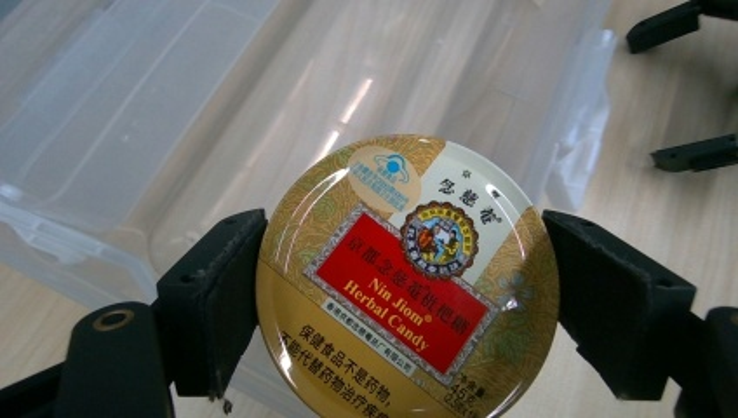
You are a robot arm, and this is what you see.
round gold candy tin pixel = [401, 283]
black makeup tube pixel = Not visible.
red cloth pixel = Not in view.
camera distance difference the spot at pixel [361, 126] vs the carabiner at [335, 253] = No carabiner visible.
